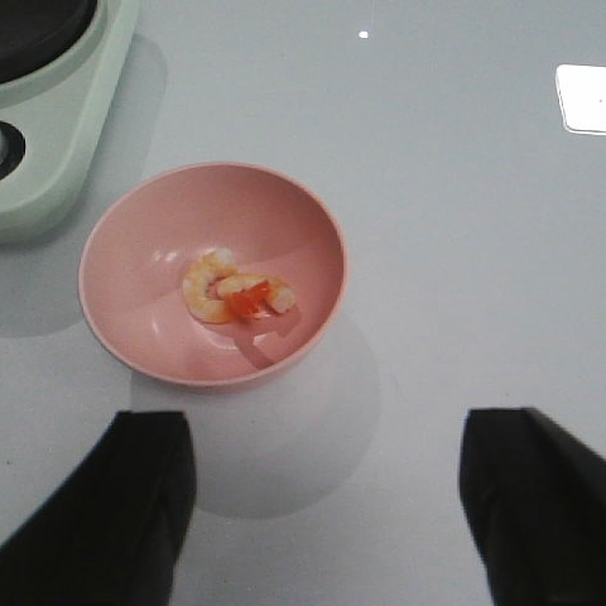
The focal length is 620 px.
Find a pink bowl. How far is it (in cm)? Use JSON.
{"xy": [245, 208], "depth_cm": 35.8}
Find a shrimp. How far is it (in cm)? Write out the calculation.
Position in the image: (217, 265)
Edges: (209, 253), (209, 322)
Apparent size = 322 - 253 = 69 px
Actual size ≈ 4.1 cm
Distance from the camera = focal length × actual size / apparent size = 620 × 4.1 / 69 = 36.8 cm
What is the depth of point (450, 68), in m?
0.482
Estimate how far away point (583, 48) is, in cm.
49.8
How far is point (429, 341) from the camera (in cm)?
35.9
